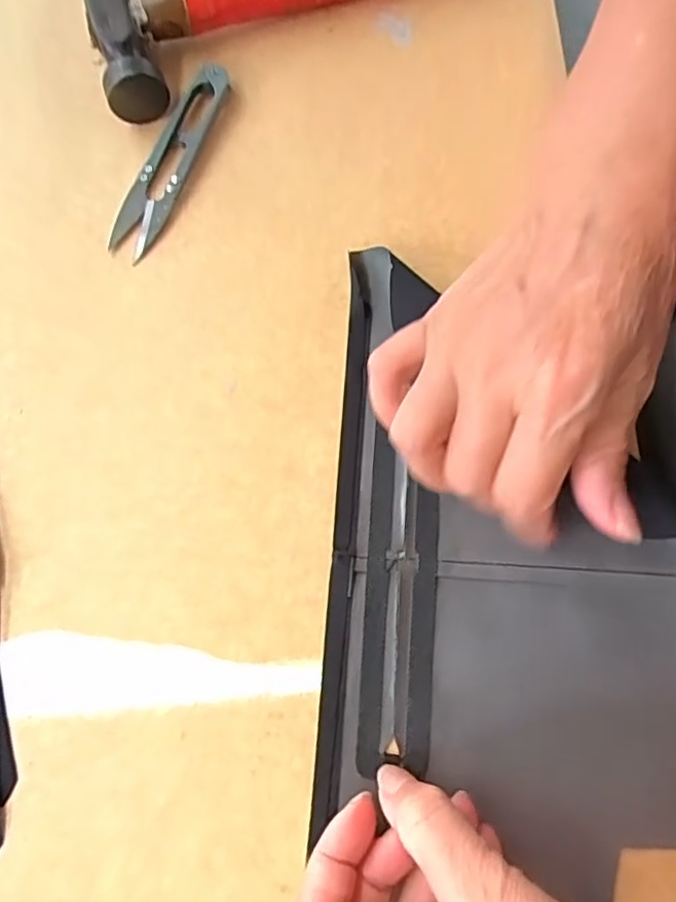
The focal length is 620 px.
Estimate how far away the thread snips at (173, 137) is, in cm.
29.8
